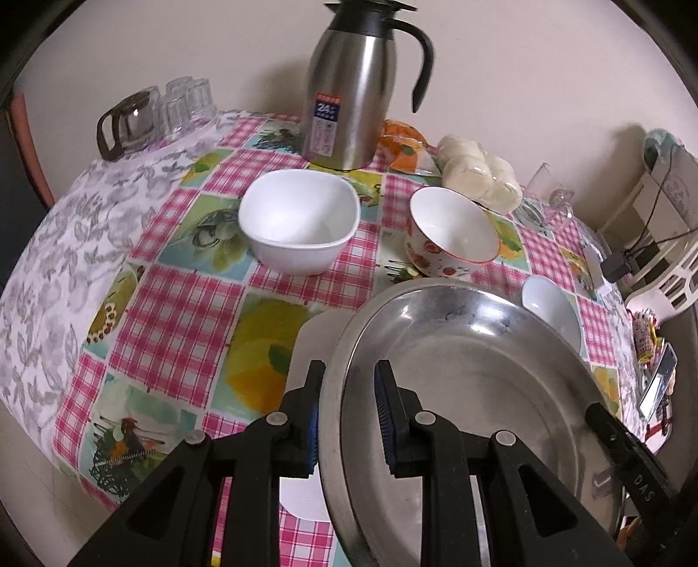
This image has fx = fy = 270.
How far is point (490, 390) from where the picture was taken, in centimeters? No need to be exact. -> Looks like 18 centimeters.
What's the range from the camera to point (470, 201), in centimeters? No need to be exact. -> It's about 29 centimeters away.
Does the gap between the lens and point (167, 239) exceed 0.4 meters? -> no
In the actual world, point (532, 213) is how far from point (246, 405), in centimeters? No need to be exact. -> Best guess: 53 centimeters.
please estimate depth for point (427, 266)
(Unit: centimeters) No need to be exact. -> 28 centimeters, roughly.
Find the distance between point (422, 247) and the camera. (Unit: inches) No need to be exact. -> It's about 10 inches away.
